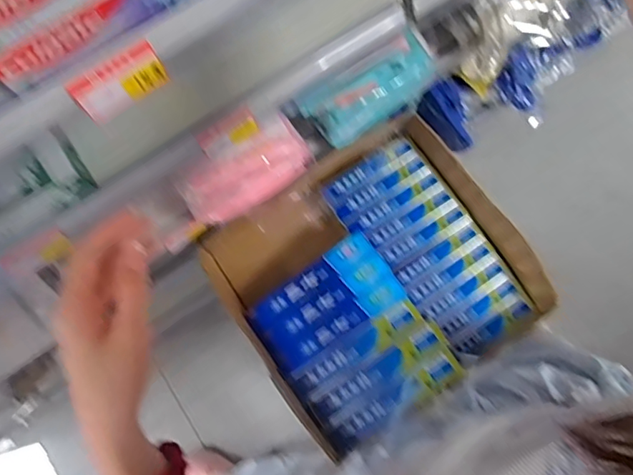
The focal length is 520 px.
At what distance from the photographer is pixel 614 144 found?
3.998ft

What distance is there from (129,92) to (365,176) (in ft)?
1.733

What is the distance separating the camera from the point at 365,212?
0.869 meters

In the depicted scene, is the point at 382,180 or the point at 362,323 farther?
the point at 382,180

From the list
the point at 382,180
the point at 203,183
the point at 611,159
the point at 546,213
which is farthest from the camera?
the point at 546,213

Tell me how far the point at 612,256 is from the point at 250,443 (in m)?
1.040

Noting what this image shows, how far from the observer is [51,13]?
0.324 meters

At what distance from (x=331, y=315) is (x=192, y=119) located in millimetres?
357

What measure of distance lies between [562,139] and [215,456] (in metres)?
1.119

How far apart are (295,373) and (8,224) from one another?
0.456 meters

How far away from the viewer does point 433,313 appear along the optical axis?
33.08 inches

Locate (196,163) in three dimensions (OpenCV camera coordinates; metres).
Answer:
(-0.155, -0.096, 0.666)

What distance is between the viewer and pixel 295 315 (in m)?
0.804

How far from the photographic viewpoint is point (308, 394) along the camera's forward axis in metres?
0.808

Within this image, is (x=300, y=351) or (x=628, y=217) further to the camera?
(x=628, y=217)

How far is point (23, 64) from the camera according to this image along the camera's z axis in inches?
13.54

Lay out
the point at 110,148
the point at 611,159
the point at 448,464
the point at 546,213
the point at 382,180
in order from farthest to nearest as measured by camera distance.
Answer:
the point at 546,213 > the point at 611,159 > the point at 382,180 > the point at 110,148 > the point at 448,464

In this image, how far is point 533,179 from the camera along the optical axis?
4.423ft

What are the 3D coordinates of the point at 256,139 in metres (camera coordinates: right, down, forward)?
(-0.080, -0.131, 0.688)

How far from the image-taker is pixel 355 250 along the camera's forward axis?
2.632 feet

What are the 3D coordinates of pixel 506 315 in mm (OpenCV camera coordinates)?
(308, 126, 848)

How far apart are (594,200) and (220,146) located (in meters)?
1.093

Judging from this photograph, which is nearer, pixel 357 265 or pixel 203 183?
pixel 203 183
